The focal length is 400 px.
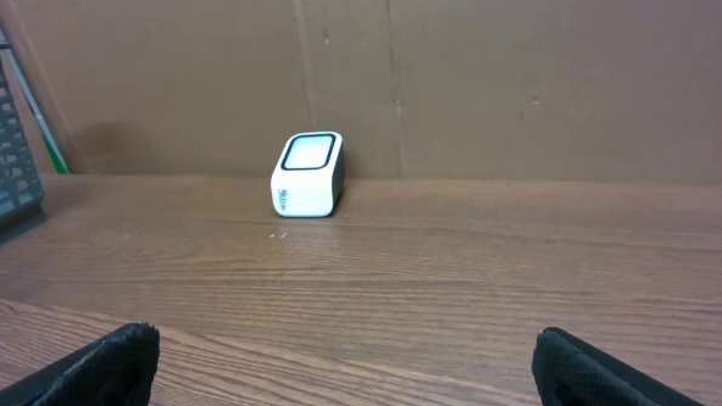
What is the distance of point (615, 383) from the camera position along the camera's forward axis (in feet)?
0.226

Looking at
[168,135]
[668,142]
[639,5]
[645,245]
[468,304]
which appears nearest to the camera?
[468,304]

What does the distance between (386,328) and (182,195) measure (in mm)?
499

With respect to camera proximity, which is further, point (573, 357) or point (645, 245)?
point (645, 245)

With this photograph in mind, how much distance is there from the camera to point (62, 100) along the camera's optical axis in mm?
835

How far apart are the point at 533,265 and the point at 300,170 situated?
32.0 cm

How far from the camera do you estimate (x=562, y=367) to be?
8.4cm

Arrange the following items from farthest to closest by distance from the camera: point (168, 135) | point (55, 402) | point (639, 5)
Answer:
point (168, 135)
point (639, 5)
point (55, 402)

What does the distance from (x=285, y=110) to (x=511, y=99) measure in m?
0.359

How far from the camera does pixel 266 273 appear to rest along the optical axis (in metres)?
0.452

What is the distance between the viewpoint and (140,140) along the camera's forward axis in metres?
0.814

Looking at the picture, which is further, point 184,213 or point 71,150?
point 71,150

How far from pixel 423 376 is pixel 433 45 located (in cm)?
43.8

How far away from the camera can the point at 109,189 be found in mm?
767

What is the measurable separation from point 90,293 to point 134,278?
0.048 metres

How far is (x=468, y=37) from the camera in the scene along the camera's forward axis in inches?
21.22

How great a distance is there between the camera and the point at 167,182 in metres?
0.772

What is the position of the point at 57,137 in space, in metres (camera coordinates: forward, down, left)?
(0.891, -0.154, 0.709)

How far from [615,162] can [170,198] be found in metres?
0.705

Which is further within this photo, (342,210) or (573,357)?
(342,210)

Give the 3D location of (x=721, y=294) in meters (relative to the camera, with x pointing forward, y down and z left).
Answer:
(0.352, 0.079, -0.311)

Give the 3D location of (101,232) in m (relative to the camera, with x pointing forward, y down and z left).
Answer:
(0.597, 0.046, 0.403)

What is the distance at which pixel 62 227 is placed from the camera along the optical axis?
2.060ft
